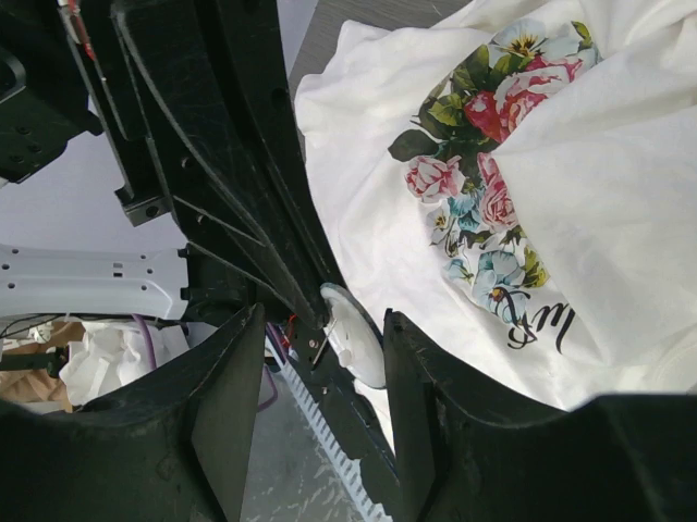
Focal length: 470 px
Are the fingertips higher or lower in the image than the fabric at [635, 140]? Lower.
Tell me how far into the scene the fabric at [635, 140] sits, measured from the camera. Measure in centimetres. 21.2 centimeters.
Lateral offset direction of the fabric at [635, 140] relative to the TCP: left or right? Right.
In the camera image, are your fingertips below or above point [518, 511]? Above.
